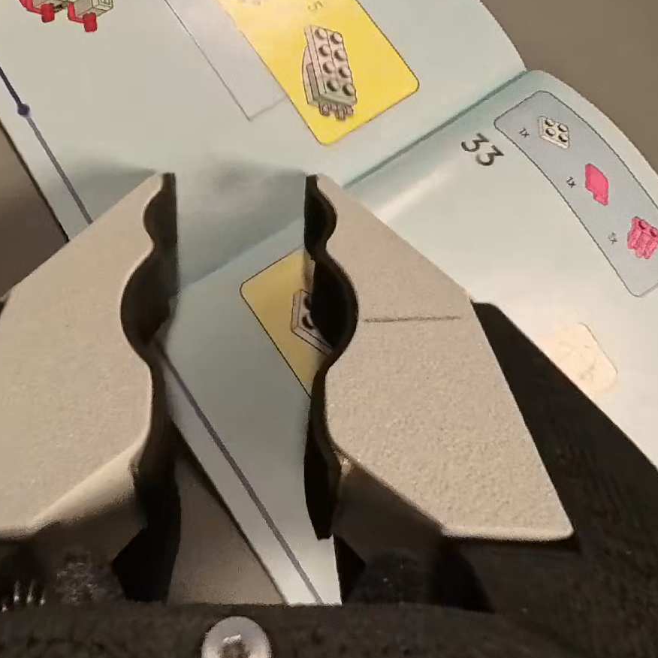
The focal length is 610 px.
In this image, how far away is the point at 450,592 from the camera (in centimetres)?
7.3

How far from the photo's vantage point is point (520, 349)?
3.64 inches

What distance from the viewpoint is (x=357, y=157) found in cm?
15.2

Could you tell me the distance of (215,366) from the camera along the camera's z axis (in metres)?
0.14

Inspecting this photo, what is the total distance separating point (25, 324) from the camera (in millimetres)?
86

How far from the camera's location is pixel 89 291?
0.304 ft

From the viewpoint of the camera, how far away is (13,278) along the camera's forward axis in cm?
14.0

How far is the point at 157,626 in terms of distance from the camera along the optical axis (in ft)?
0.18
